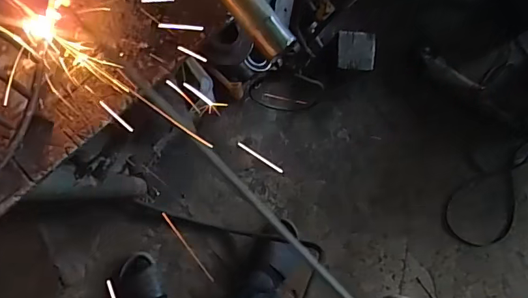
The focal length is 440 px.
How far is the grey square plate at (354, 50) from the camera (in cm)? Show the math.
Opposite edges: (356, 31), (356, 70)
Physical size ~ 9.9 cm
Apparent size = 70 - 31 = 39 px
Depth = focal length * physical size / apparent size = 440 * 9.9 / 39 = 111.7 cm
